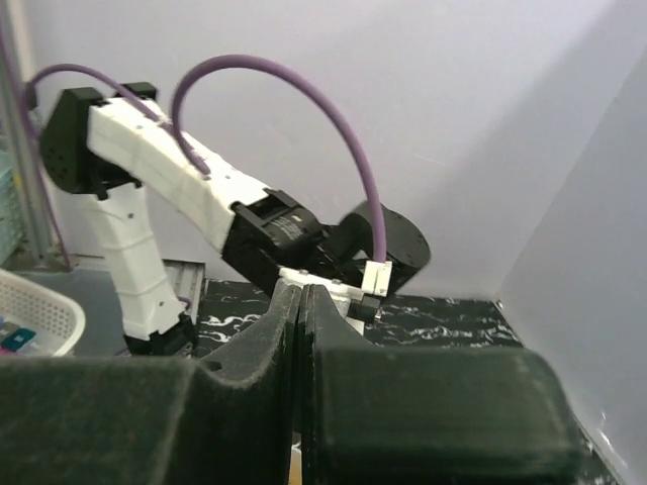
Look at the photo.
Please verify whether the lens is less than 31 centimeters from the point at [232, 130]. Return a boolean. False
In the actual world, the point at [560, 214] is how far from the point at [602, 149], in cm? 15.3 centimeters.
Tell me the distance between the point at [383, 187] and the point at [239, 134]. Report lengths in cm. 30.1 centimeters.
